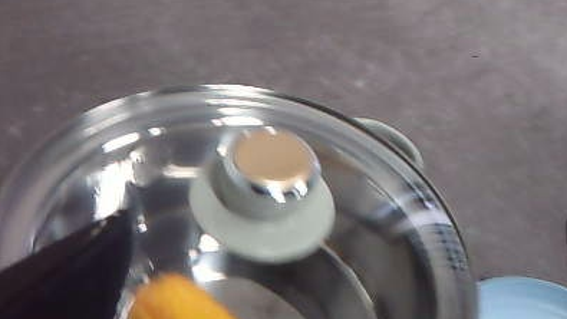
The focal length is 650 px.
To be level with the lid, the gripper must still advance 145 millimetres.
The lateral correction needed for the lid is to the left.
